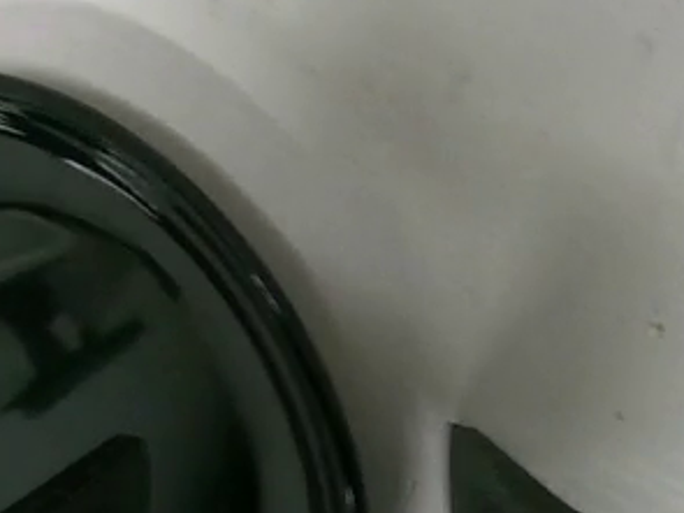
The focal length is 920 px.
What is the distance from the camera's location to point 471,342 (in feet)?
0.472

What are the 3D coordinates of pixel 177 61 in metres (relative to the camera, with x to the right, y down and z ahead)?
(-0.027, -0.032, 0.154)

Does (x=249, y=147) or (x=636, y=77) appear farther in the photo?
(x=249, y=147)

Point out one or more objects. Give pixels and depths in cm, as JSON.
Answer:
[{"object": "black plate", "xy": [24, 398], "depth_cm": 18.5}]

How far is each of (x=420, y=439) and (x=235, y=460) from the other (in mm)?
34

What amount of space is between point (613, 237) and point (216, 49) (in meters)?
0.069

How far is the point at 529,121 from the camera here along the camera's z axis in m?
0.131

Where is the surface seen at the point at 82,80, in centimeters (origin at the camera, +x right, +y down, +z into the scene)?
(-4.6, -3.1, 16.3)

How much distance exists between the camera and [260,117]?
0.150 metres

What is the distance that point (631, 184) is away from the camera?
0.416 feet

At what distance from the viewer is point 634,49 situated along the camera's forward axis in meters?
0.122

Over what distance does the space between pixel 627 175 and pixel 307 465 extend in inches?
2.65

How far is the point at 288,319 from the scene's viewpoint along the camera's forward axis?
0.472 feet

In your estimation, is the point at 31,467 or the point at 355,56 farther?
the point at 31,467

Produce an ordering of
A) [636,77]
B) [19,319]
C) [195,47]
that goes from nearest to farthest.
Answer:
[636,77], [195,47], [19,319]

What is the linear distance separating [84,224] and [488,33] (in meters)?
0.076

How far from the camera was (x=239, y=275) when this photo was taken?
0.466ft

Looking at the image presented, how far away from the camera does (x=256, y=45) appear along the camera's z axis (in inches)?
5.77
